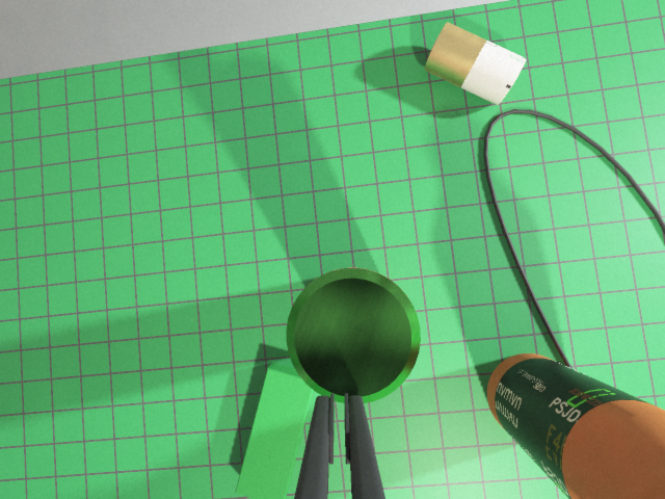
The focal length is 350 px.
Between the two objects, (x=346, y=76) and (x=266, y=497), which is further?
(x=346, y=76)

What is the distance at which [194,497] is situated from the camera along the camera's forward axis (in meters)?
0.268

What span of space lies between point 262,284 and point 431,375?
0.145 metres

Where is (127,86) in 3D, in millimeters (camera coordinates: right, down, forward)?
(-171, -136, 295)

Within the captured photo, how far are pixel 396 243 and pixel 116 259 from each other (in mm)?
224

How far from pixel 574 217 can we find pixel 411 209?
118 mm

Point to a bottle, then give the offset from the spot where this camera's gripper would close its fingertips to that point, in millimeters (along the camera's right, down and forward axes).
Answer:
(580, 429), offset (108, 22, 25)

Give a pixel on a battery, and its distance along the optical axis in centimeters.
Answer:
(474,63), 24.4 centimeters

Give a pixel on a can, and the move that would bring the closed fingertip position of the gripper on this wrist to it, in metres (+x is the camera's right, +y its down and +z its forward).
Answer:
[353, 335], offset (0.006, -0.026, 0.002)

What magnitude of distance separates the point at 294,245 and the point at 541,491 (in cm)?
25.0

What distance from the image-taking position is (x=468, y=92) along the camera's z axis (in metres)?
0.273

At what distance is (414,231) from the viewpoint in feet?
0.883

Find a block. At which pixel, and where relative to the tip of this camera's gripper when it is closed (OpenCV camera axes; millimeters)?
[274, 435], offset (-43, 72, 116)

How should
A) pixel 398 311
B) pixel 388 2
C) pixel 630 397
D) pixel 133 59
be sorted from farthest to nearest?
pixel 388 2 > pixel 133 59 > pixel 630 397 > pixel 398 311

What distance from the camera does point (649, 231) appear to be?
25.7cm

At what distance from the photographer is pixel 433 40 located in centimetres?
27.8

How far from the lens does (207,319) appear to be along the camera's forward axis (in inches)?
10.89

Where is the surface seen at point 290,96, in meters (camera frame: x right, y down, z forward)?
(-0.034, -0.123, 0.284)

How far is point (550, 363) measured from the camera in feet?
0.748

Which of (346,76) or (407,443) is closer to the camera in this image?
(407,443)

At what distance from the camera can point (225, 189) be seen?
0.927 ft
